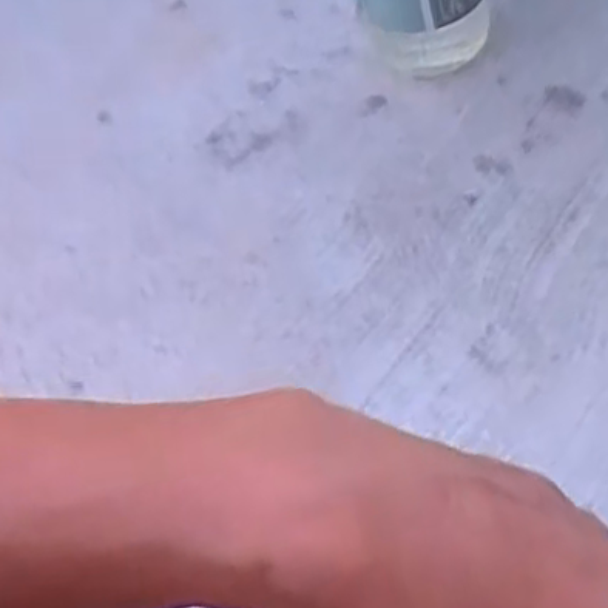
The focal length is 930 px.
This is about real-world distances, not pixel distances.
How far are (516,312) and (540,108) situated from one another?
0.827 ft

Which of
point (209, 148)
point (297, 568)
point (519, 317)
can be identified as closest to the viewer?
point (297, 568)

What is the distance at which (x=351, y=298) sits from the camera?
88.1cm

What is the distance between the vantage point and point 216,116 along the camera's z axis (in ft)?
3.322

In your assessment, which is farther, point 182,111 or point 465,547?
point 182,111

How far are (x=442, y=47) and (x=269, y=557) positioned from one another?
2.848 ft

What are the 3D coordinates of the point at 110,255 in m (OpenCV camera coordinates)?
(-0.197, -0.051, 0.981)

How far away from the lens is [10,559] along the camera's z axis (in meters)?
0.203

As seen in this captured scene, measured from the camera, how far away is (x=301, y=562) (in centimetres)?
19.3

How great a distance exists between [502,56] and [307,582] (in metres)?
0.905

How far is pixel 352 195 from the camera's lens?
3.072 feet

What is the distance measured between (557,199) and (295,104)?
11.83 inches

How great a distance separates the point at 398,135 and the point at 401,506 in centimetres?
80.7

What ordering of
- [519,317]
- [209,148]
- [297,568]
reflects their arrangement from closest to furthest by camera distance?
[297,568]
[519,317]
[209,148]

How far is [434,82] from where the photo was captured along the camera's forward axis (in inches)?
39.21

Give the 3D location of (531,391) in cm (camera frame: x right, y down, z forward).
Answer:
(20.1, 7.7, 81.6)

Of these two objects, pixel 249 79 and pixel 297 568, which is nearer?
pixel 297 568

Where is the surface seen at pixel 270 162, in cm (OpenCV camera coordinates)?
(-3.3, -14.5, 95.9)

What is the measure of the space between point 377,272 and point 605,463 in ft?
0.890

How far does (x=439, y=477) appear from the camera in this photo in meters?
0.214

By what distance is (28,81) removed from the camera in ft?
3.787

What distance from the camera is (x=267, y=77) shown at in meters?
1.027
